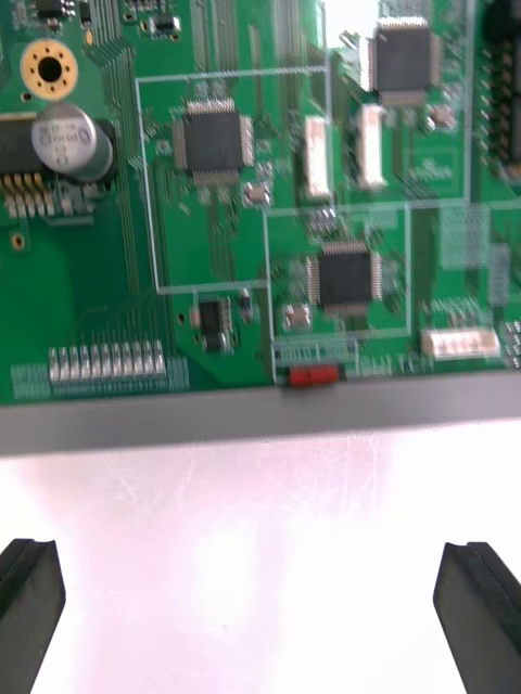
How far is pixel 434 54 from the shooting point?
7.2cm

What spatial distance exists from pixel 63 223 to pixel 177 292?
24 mm

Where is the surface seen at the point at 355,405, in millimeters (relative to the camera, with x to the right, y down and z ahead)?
(20, 11, 84)

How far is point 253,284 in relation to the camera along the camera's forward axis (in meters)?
0.079

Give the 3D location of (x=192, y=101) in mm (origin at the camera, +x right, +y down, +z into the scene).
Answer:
(-11, -43, 73)

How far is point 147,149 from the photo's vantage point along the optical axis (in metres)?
0.074

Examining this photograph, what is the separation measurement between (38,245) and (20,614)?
67 mm

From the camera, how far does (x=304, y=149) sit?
0.075m

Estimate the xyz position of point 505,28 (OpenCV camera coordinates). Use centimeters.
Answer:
(4.1, -5.3, 6.9)

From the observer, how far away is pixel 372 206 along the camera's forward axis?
0.253 feet

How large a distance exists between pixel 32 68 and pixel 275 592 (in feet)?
0.790

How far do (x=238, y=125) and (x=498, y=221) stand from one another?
5.0 centimetres

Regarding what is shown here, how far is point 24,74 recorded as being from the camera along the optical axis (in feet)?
0.235

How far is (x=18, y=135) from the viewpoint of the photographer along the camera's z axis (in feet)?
0.227

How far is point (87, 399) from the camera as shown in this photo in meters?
0.082

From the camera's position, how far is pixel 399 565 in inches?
8.97

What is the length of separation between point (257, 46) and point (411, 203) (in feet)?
0.125

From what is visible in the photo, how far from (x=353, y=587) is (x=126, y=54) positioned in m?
0.247
